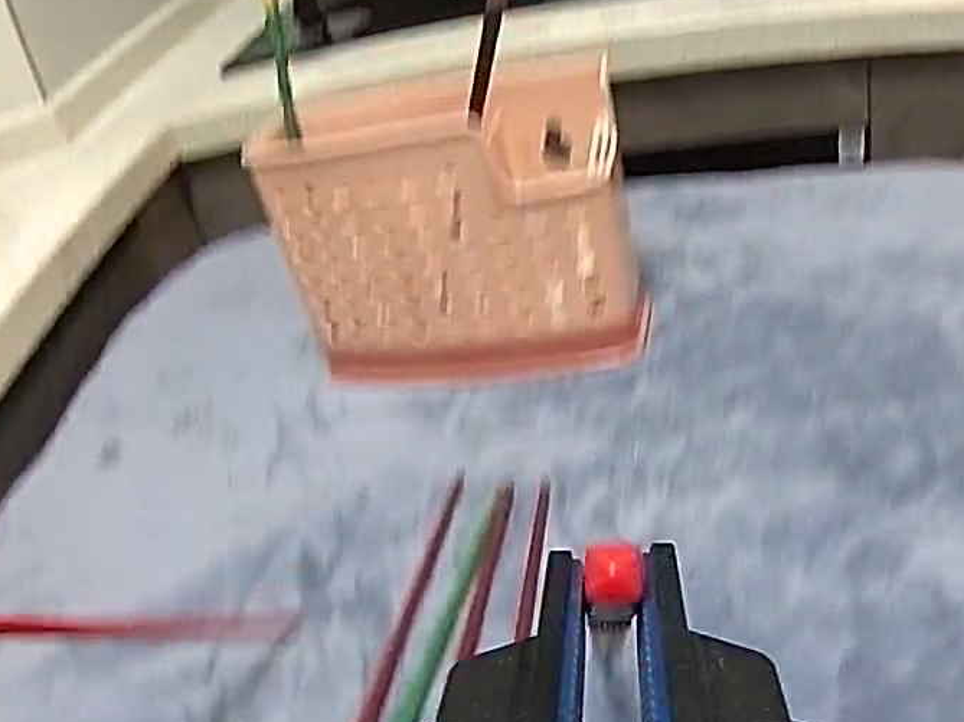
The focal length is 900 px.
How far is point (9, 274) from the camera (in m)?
0.610
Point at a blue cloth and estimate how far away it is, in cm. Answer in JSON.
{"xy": [948, 456], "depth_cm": 38.0}
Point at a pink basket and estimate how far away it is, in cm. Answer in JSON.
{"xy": [444, 247], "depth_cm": 44.4}
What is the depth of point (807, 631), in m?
0.328
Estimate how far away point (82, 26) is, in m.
0.850
